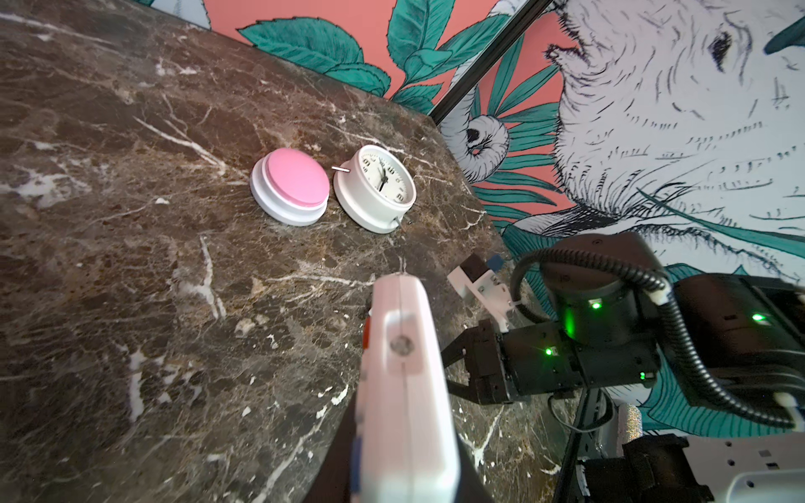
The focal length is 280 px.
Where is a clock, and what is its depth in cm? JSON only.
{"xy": [375, 191], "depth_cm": 35.3}
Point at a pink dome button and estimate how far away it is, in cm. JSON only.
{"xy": [297, 175], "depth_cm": 30.8}
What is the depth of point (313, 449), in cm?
22.5
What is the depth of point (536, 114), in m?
0.686
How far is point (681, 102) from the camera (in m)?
0.527
